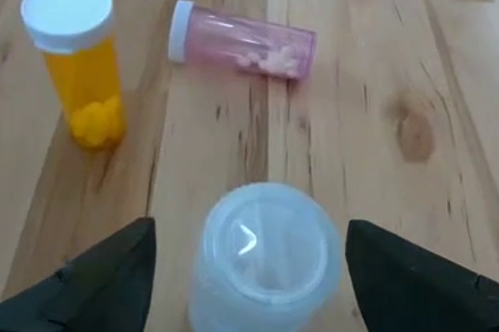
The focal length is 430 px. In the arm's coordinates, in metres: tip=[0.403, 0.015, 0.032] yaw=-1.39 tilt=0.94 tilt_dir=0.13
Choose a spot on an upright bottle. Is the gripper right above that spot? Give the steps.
Upright bottle: pixel (260, 270)
Where the gripper would land: (260, 240)
Gap right in the image ~ -0.002 m
Gap up in the image ~ -0.011 m
Image right, in the arm's axes = (cos(yaw), sin(yaw)) = (cos(-1.39), sin(-1.39)) = (0.180, -0.984)
Image up, in the arm's axes = (-sin(yaw), cos(yaw)) = (0.984, 0.180)
Move = gap right * image right + gap up * image up = -0.002 * (0.180, -0.984) + (-0.011) * (0.984, 0.180) = (-0.011, 0.000) m
Target = tip + move = (0.403, 0.015) + (-0.011, 0.000) = (0.392, 0.015) m
Length of the move = sqrt((-0.011)**2 + 0.000**2) = 0.011 m
Lined up (within 0.02 m)? 0.011 < 0.02, so yes
